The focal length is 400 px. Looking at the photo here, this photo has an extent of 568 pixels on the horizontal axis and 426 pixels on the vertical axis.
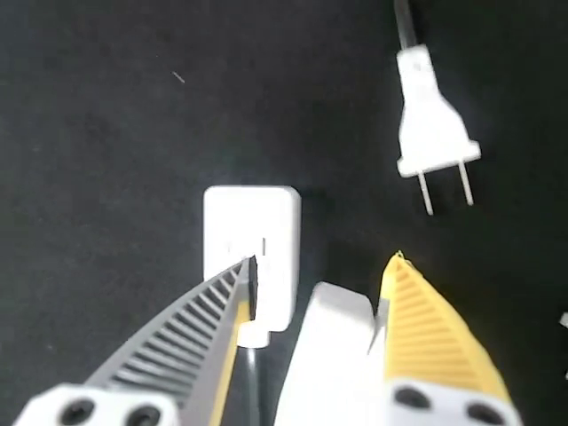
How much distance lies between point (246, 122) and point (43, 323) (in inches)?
5.01

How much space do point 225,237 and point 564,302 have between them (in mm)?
118

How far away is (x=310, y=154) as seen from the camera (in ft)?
0.494

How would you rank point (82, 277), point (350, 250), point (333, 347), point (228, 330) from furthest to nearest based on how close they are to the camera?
point (82, 277)
point (350, 250)
point (333, 347)
point (228, 330)

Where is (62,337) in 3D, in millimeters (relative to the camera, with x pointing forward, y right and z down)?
(179, -93, 57)

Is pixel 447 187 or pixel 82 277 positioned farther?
pixel 82 277

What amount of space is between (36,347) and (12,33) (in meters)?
0.138

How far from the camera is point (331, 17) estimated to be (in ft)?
0.478

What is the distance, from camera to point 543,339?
0.140m

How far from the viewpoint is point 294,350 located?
15.8 centimetres

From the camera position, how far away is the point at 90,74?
16.6cm

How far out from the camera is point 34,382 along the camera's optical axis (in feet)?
0.605

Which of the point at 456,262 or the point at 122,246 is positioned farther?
the point at 122,246

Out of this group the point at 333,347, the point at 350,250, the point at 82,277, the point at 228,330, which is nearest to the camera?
the point at 228,330

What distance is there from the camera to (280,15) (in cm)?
14.9

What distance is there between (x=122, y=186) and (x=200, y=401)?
0.363 feet

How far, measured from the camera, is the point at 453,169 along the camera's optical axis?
0.141 metres

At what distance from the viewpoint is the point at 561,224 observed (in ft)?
0.446

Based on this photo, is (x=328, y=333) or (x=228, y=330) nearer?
(x=228, y=330)

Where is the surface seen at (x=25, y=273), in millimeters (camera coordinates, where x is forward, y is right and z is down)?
(180, -110, 29)

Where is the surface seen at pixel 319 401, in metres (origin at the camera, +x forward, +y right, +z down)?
(0.131, 0.014, 0.062)

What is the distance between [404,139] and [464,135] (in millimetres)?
18

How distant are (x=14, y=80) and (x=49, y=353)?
121mm
